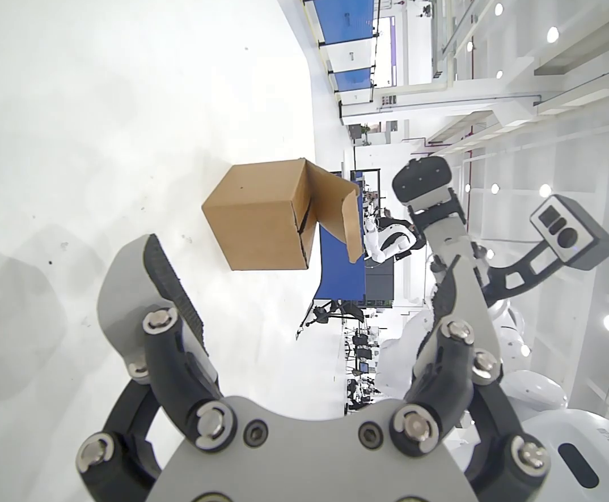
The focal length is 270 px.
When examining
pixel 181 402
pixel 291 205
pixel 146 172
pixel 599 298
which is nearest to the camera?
pixel 181 402

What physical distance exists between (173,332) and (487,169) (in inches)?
271.86

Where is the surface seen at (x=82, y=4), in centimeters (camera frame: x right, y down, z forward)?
(-11.4, -12.6, 12.4)

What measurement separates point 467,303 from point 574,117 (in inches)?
219.08

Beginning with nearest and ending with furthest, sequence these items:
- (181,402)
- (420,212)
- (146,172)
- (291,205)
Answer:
(181,402)
(146,172)
(291,205)
(420,212)

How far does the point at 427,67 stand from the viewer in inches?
209.77

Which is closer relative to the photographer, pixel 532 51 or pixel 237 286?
pixel 237 286

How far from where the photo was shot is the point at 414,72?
17.721 feet

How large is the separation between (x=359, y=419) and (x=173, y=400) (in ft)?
0.141

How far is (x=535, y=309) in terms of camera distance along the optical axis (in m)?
4.434

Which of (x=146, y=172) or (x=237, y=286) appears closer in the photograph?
(x=146, y=172)

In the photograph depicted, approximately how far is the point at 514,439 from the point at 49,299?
0.566 ft

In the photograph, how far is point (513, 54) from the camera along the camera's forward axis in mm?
4117

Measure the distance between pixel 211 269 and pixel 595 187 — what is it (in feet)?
16.957

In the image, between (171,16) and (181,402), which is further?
(171,16)

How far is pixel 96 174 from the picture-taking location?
138 mm

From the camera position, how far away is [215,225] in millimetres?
240

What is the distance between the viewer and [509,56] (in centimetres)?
422.6

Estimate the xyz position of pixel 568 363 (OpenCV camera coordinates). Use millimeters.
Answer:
(4157, 1778, 3930)

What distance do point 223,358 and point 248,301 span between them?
2.93 inches

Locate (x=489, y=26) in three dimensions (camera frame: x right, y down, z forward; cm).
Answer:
(346.3, -422.8, 461.5)

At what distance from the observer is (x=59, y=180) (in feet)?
0.393

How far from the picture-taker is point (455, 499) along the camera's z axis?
0.156 ft
